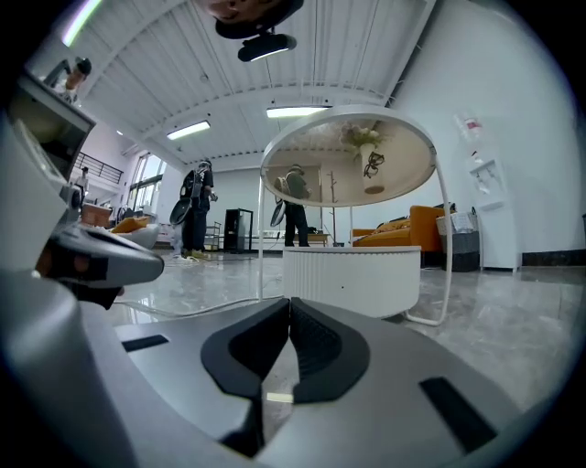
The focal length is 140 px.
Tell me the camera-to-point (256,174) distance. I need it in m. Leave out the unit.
3.79
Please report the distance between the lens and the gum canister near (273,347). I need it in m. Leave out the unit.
not in frame
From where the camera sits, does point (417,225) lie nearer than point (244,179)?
yes
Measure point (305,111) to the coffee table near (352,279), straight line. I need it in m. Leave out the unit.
2.74
